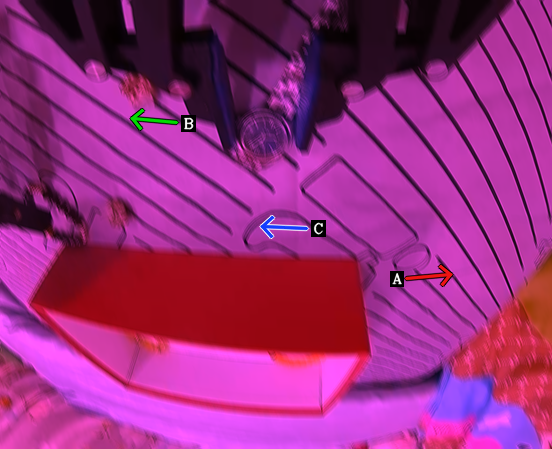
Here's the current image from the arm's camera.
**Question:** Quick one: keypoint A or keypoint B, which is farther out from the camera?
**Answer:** As for keypoint B and keypoint A, the farther away is keypoint A.

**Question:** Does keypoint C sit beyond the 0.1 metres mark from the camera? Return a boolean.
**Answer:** True

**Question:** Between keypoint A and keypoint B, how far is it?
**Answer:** The distance from keypoint B to keypoint A is 0.230 metres.

